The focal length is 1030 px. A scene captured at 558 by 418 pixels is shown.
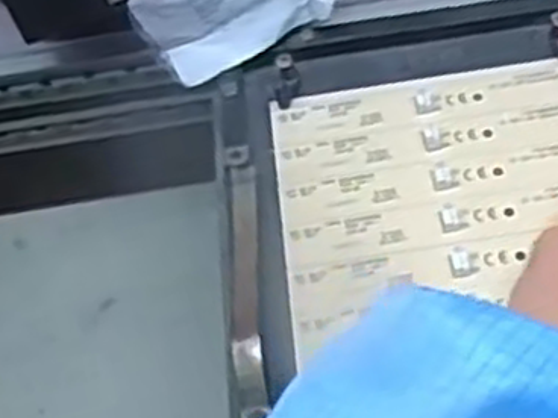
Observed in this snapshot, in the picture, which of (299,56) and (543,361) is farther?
(299,56)

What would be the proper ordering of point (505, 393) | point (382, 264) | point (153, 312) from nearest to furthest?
point (505, 393), point (382, 264), point (153, 312)

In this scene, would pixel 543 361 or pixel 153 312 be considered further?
pixel 153 312

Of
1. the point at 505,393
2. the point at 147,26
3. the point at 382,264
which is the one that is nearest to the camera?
the point at 505,393

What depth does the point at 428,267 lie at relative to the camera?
0.393 metres

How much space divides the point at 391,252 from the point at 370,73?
0.302ft

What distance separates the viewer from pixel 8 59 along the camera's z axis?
1.573ft

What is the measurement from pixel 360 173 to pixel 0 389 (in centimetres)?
21.6

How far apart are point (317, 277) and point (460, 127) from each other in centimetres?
9.0

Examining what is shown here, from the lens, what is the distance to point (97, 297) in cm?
53.8

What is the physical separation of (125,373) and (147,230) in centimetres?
7.7

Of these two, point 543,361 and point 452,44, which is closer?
point 543,361

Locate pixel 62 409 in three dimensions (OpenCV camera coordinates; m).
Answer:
(-0.101, 0.094, 0.510)

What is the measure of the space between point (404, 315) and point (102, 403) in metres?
0.278

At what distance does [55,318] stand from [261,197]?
16.7 centimetres

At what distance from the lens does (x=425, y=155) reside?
42.2 cm

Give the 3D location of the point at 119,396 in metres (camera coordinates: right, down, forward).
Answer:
(-0.075, 0.088, 0.509)

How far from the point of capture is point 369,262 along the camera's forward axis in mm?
401

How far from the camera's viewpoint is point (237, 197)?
41.4 centimetres

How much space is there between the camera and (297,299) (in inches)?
15.56

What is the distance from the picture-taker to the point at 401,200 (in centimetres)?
41.3

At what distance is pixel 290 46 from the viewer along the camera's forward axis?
45.3 cm

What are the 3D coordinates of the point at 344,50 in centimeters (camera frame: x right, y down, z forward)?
(3.0, -7.1, 45.6)
